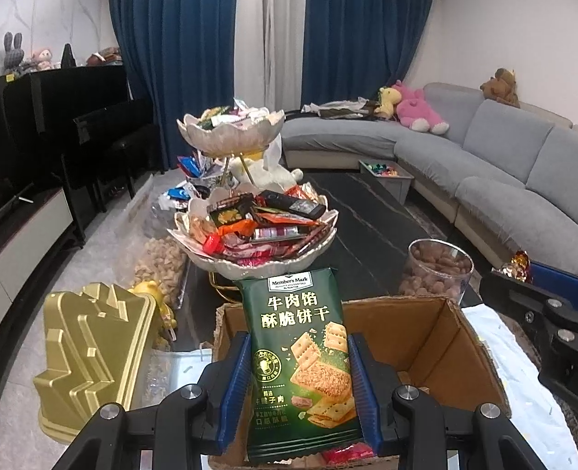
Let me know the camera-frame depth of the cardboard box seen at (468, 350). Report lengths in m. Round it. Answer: 0.2
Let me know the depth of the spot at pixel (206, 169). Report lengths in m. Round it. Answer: 0.8
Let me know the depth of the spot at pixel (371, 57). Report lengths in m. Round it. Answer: 2.2
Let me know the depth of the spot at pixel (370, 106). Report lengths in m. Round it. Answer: 2.1
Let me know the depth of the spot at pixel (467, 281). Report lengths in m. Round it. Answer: 0.3
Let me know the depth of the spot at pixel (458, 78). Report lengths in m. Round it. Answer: 2.0
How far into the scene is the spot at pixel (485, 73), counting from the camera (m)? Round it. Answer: 1.6
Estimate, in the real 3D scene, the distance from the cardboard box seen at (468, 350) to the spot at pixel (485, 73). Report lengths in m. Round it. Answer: 2.5
